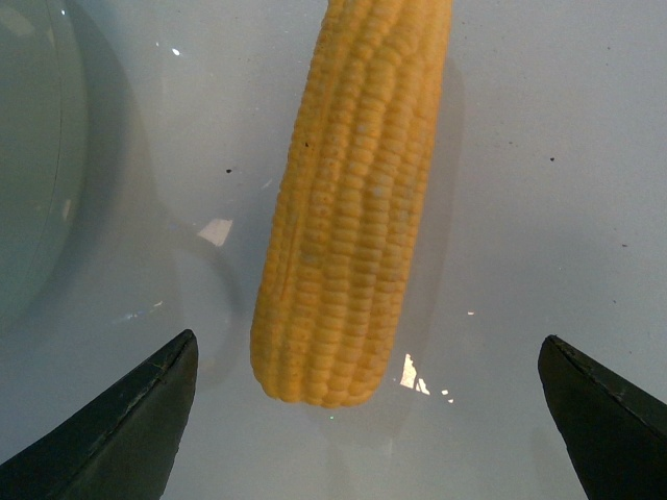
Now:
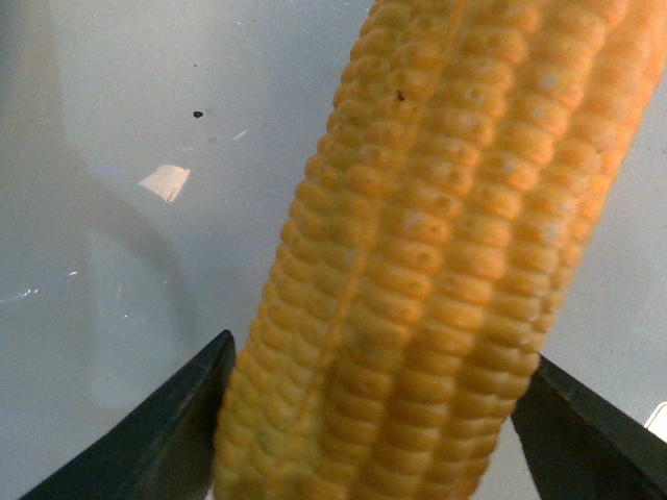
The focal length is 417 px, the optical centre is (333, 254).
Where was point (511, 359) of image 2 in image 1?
[376, 256]
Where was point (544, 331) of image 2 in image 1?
[394, 244]
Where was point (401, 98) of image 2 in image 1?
[307, 145]
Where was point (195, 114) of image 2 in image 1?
[227, 171]
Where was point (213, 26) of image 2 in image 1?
[233, 120]
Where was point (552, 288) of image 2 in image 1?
[391, 219]
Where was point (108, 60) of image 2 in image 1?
[178, 149]
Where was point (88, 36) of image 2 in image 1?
[166, 138]
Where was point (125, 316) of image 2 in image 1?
[198, 298]
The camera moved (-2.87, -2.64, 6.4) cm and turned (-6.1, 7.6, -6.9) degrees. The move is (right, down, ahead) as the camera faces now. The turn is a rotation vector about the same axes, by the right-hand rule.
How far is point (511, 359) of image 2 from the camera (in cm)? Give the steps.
Same point in image 1: (376, 256)
Lens distortion: small
Without the rotation = (376, 256) rotated by (6.1, -7.6, 6.9) degrees = (323, 213)
Parallax in x = 323 - 511 = -188 px
Pixels from centre = 323 - 333 = -10 px
Depth = (focal length · move right - pixels from centre · move ahead) / parallax = (417 · (-2.87) - (-10) · 6.4) / (-188) = (-1196.79 - (-64)) / (-188) = -1132.79 / (-188) = 6.0 cm
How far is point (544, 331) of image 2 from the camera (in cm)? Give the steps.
Same point in image 1: (394, 244)
Lens distortion: small
Without the rotation = (394, 244) rotated by (6.1, -7.6, 6.9) degrees = (342, 204)
Parallax in x = 342 - 544 = -202 px
Pixels from centre = 342 - 333 = 9 px
Depth = (focal length · move right - pixels from centre · move ahead) / parallax = (417 · (-2.87) - 9 · 6.4) / (-202) = (-1196.79 - 57.6) / (-202) = -1254.39 / (-202) = 6.2 cm
